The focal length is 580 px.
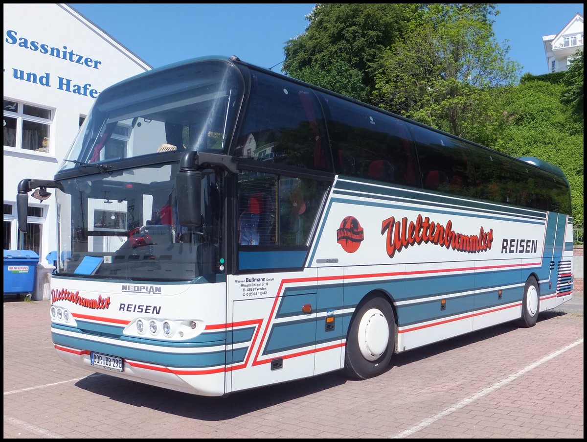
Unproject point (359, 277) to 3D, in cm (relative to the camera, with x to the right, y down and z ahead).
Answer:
(88, 74, 771)

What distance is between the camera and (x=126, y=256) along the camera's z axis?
6.14 meters

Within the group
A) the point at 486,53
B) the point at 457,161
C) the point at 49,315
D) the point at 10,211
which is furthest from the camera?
the point at 486,53

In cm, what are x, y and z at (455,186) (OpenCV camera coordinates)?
(280, -59, 1009)

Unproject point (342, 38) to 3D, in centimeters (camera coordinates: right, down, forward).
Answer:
(325, -1215, 3884)

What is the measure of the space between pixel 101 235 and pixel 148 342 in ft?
4.69

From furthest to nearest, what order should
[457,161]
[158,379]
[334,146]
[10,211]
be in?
[10,211] > [457,161] > [334,146] > [158,379]

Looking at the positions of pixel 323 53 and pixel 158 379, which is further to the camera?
pixel 323 53

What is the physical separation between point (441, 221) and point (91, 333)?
581 centimetres

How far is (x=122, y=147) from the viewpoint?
6559 millimetres

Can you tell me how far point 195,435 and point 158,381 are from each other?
0.70 meters

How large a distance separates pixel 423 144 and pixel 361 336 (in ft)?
11.5

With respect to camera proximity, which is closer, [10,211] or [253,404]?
[253,404]

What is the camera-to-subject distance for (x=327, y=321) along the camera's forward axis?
23.3 ft

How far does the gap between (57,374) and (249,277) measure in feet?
12.7

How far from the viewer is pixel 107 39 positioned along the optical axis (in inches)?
809

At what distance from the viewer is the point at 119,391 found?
7.23 meters

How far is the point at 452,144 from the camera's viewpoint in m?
10.4

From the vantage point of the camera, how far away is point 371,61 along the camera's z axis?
37.9 m

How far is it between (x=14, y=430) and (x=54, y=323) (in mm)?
1506

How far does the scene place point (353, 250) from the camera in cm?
762

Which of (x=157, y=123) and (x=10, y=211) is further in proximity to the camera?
(x=10, y=211)

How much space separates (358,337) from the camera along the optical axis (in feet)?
25.3
